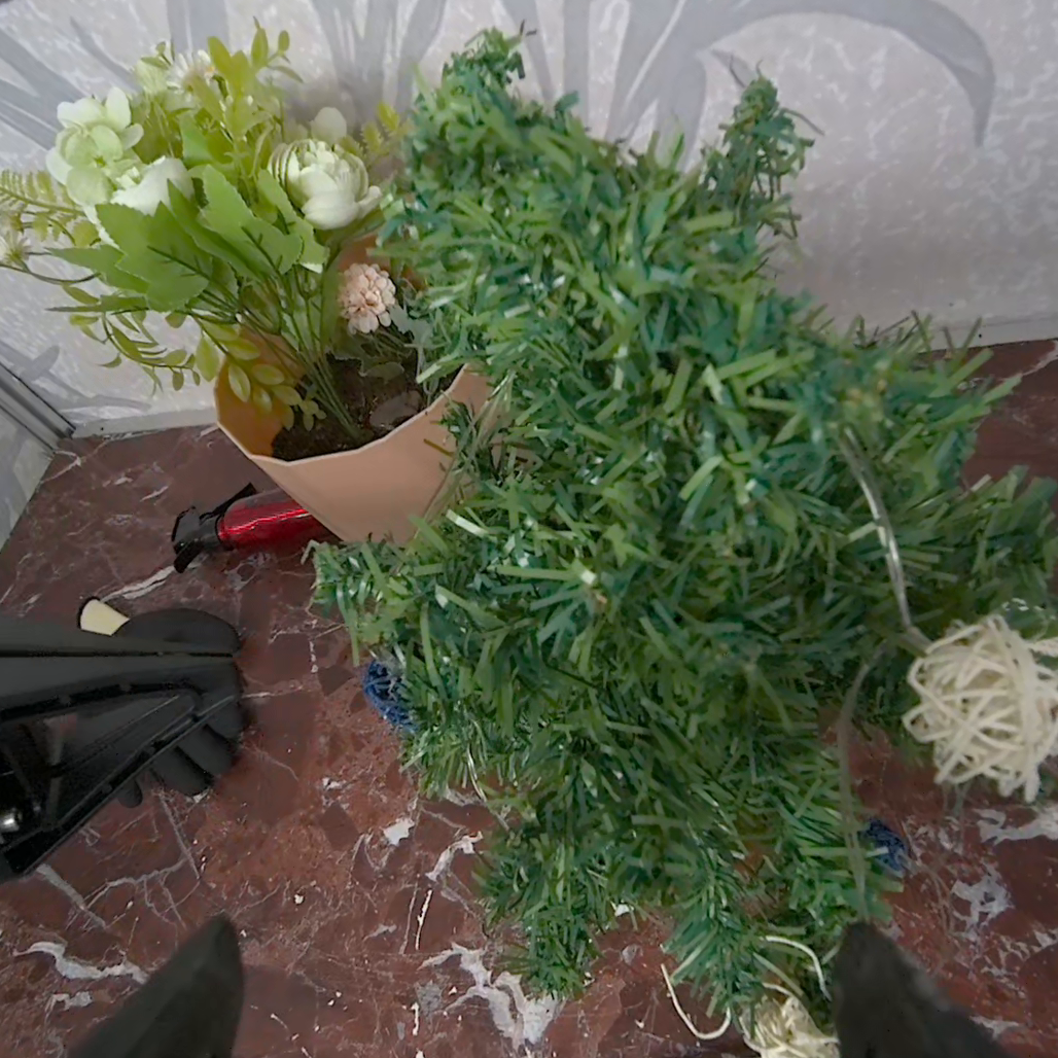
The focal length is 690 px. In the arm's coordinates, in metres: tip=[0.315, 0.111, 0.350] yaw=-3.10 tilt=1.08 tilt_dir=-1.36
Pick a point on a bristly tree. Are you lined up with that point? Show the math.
Bristly tree: at (632, 621)
Where the gripper would land if lowered straight down: (727, 1032)
Error right in the image ≈ 0.012 m, ignoring height (the point only appears left of the landing spot because of the viewpoint)
Error up in the image ≈ 0.064 m
Image right, in the arm's axes = (cos(yaw), sin(yaw)) = (cos(-3.10), sin(-3.10)) = (-0.999, -0.042)
Image up, in the arm's axes = (-sin(yaw), cos(yaw)) = (0.042, -0.999)
Move = error right × image right + error up × image up = 0.012 × (-0.999, -0.042) + 0.064 × (0.042, -0.999) = (-0.009, -0.064) m
New position = tip + move = (0.315, 0.111) + (-0.009, -0.064) = (0.306, 0.047) m
Length of the move = √((-0.009)² + (-0.064)²) = 0.065 m
Lined up (within 0.02 m)? 0.065 ≥ 0.02, so no
